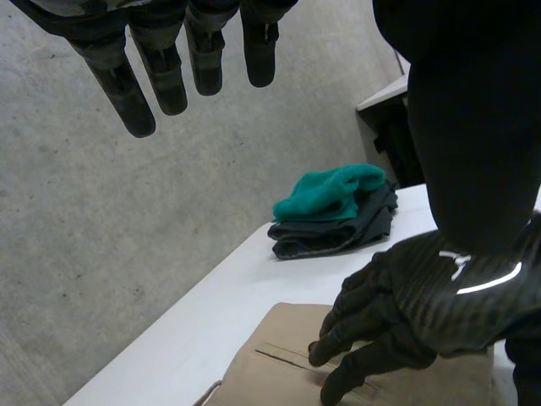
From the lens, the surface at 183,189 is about 0.821m away.
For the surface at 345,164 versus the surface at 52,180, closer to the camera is the surface at 52,180.
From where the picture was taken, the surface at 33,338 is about 0.542m away.
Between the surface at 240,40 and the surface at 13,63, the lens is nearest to the surface at 13,63.
